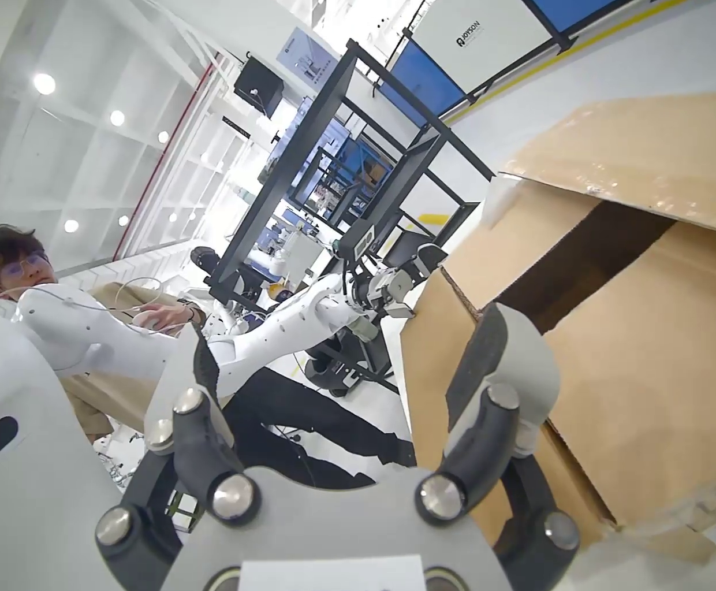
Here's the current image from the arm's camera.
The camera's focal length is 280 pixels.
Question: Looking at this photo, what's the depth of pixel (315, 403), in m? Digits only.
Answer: 1.103

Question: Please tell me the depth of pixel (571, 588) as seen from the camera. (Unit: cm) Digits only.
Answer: 22.2

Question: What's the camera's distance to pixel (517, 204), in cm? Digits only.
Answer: 31.2

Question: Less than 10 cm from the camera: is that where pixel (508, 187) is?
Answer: No.

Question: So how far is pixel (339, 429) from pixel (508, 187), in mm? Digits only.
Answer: 1078

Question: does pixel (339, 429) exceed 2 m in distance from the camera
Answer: No.

